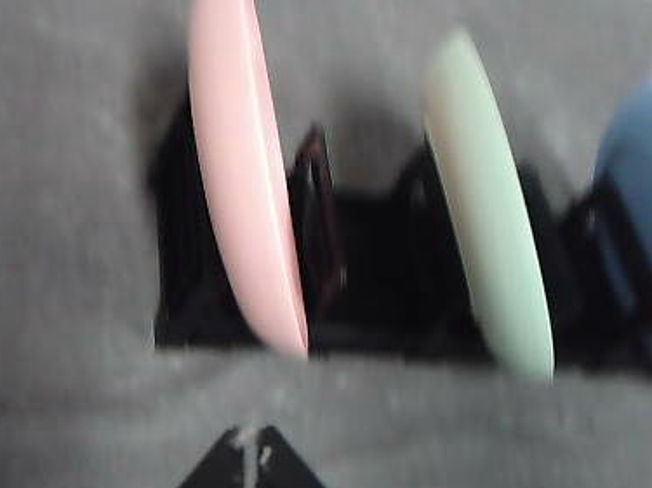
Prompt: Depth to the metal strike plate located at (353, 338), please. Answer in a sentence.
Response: I'd need a view that shows the metal strike plate, and this one doesn't.

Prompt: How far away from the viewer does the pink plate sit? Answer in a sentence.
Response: The pink plate appears at a camera distance of 29.7 centimeters.

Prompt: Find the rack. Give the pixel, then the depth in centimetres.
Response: (378, 264), 50.3 centimeters

